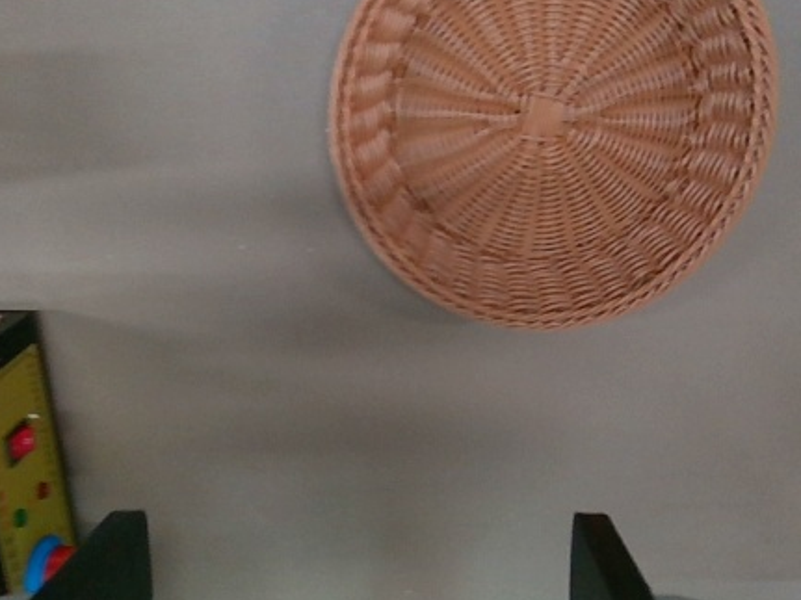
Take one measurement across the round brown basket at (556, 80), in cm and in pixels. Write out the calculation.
True size ≈ 28.8 cm
Opposite edges: (360, 4), (747, 198)
Apparent size = √((747 − 360)² + (198 − 4)²) = 433 px
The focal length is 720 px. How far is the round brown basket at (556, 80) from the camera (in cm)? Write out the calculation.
Depth = focal length × true size ÷ apparent size = 720 × 28.8 ÷ 433 = 47.9 cm
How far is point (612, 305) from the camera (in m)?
0.52
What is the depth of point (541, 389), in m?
0.60
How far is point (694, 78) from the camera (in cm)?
50.5
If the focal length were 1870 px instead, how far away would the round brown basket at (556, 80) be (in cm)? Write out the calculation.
Depth = focal length × true size ÷ apparent size = 1870 × 28.8 ÷ 433 = 124.4 cm
